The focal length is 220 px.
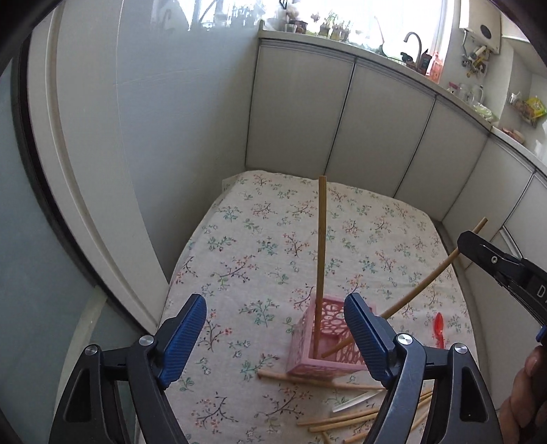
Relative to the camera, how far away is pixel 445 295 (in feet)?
1.16

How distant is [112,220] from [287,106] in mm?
904

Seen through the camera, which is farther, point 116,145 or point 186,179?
point 186,179

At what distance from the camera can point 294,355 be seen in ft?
0.70

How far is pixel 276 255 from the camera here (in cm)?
38.1

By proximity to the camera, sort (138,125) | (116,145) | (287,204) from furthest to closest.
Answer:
1. (287,204)
2. (138,125)
3. (116,145)

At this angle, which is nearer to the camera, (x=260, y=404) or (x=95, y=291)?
(x=95, y=291)

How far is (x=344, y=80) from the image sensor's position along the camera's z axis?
0.73 m

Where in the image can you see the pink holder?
(327, 347)

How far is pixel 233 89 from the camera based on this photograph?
25.20 inches

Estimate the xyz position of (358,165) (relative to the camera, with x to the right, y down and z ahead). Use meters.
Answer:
(0.416, -0.284, 0.972)

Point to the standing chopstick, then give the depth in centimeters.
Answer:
[322, 239], 19.2 centimeters

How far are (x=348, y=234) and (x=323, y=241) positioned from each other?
0.929ft

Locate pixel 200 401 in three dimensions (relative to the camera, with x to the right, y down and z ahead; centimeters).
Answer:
(-9.1, 21.5, 18.1)

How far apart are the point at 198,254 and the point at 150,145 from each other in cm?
22.6

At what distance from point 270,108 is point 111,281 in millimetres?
940

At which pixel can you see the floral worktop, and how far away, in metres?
(240,246), 0.383 metres

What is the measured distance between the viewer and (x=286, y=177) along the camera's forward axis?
0.57 metres

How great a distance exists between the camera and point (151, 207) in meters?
0.39

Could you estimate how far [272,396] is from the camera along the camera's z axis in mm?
202
